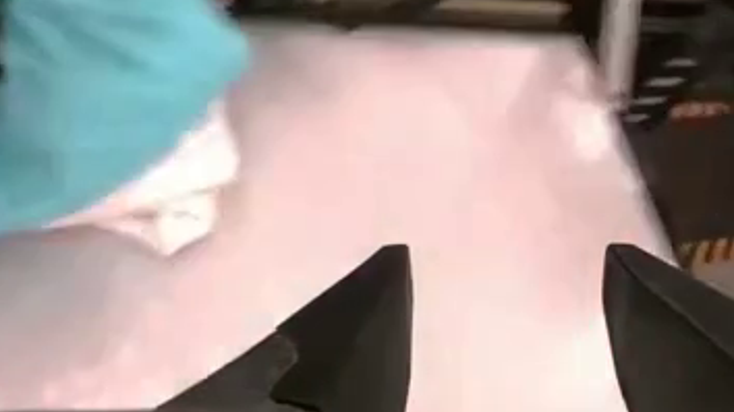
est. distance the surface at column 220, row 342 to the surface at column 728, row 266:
1680 millimetres.
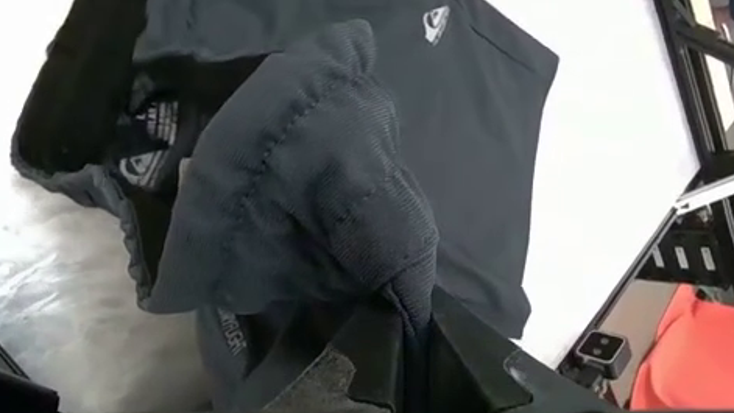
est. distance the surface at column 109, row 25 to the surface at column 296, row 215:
257 millimetres.
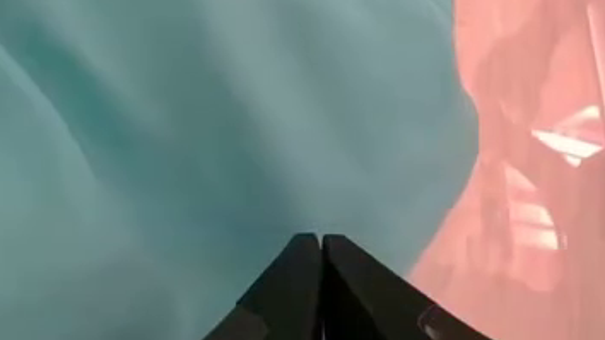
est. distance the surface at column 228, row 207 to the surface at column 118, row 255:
30 millimetres.
